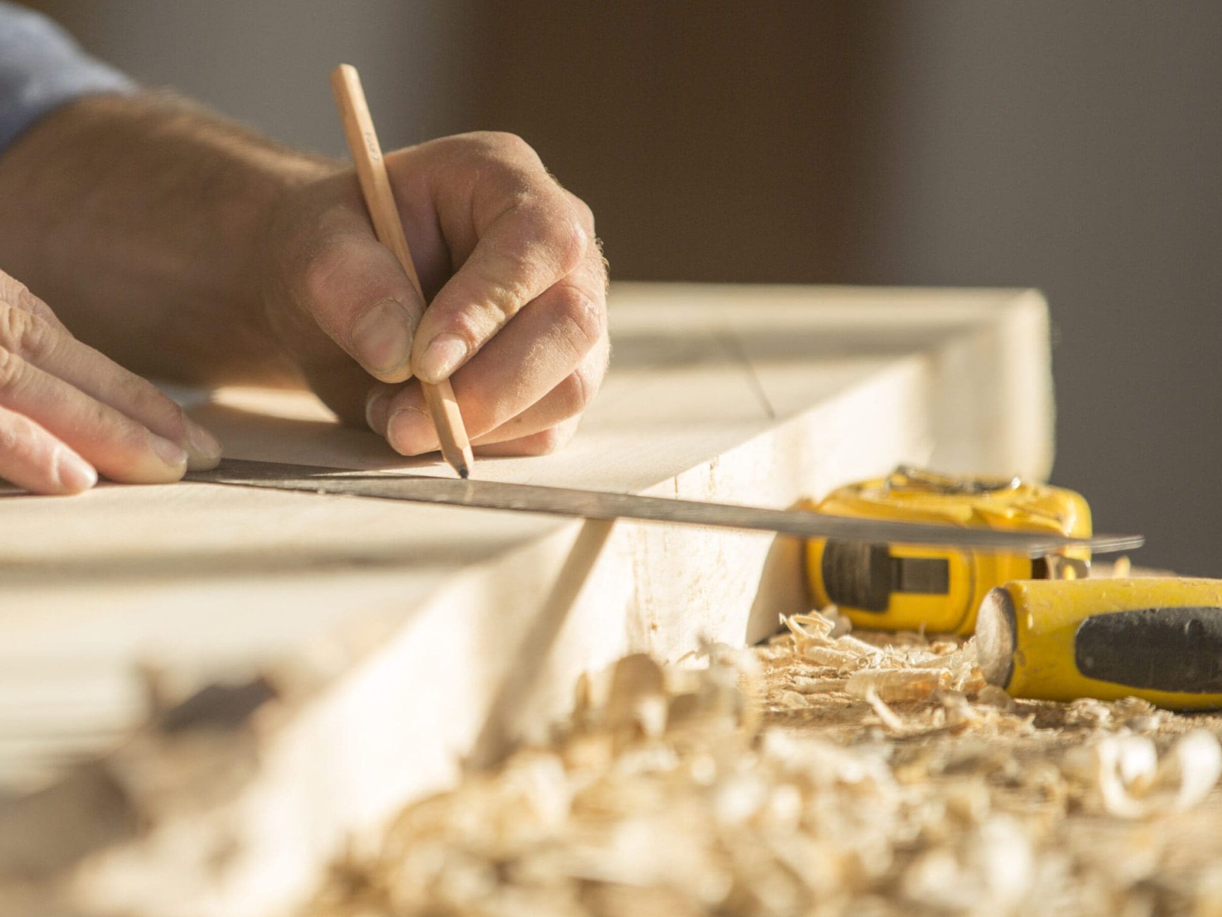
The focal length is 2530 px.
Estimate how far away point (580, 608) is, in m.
0.627
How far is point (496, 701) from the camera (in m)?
0.588
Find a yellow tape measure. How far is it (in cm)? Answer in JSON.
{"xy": [933, 567], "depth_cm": 70.7}
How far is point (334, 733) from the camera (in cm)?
52.7
